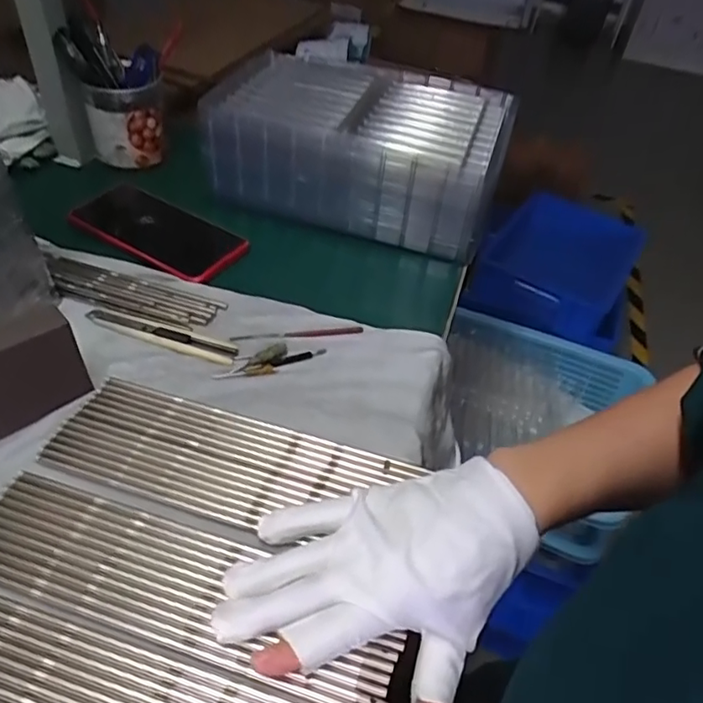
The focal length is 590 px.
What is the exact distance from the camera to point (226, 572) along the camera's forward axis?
328 millimetres

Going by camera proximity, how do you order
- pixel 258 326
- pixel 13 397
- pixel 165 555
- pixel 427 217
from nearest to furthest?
pixel 165 555 → pixel 13 397 → pixel 258 326 → pixel 427 217

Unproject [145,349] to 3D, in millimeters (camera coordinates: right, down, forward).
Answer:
(-158, -2, 450)

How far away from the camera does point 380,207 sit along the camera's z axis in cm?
54.7

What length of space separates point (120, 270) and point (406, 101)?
12.39 inches

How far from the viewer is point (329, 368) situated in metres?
0.45

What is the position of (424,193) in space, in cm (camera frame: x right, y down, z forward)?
(6.4, -13.9, 51.6)

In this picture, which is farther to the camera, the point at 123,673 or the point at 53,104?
the point at 53,104

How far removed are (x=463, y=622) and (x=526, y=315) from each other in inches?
45.21

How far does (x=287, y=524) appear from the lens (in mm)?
344

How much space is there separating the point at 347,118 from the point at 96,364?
11.88 inches

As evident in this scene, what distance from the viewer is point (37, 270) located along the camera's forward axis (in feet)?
1.48

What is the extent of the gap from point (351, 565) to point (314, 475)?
0.260 feet

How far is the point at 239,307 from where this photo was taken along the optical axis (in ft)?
1.59

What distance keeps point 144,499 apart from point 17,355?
11.8 cm

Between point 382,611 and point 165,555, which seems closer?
point 382,611

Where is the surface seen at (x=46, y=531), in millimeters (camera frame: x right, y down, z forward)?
(-179, 106, 345)

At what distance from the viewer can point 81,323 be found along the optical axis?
0.46m

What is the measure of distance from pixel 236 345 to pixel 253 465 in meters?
0.11

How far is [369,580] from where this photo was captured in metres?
0.31

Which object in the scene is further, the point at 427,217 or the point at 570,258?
the point at 570,258

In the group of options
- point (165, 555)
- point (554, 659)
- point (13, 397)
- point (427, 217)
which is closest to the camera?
point (554, 659)

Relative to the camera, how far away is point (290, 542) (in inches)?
13.66
